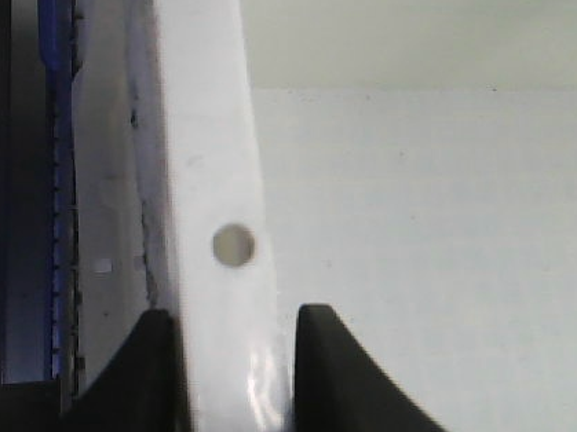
**In terms of distance from the camera, does point <284, 200> exceed point <113, 43>? Write 1 for yes and 0 for no.**
1

**For this image, is point <287, 399> less than 0.23 m away from the camera? Write 1 for yes and 0 for no.**
1

**Could you check which is nearer to the camera, point <132, 256> or point <559, 3>?**
Point <132, 256>.

**Could you work out the distance between point <559, 3> and point <284, 200>?**
Approximately 0.156 m.

**Does the gap between the lens and point <522, 156> exceed 0.96 m? Write 1 for yes and 0 for no.**
0

**Please report the distance between the lens and point <113, 372>.**
Approximately 0.091 m.

**what is distance between point <113, 43> and point <132, 256>**
Approximately 0.058 m.

**How far apart are point <287, 399> and point <522, 156> in real space, point to point?**
Approximately 0.325 m.

